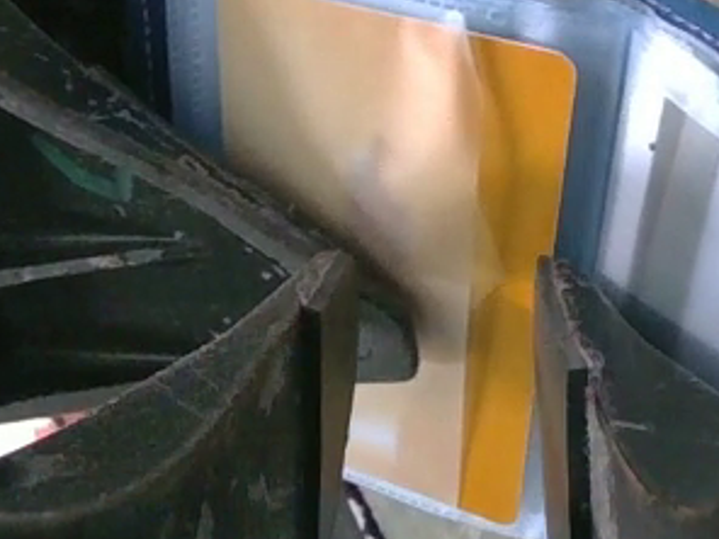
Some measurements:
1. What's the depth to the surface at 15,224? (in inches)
6.6
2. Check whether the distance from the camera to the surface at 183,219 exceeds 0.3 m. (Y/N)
N
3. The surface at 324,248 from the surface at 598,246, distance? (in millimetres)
39
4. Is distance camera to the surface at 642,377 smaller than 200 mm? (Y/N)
Y
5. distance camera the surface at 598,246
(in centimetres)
14.1
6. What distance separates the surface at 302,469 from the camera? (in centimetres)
11.2
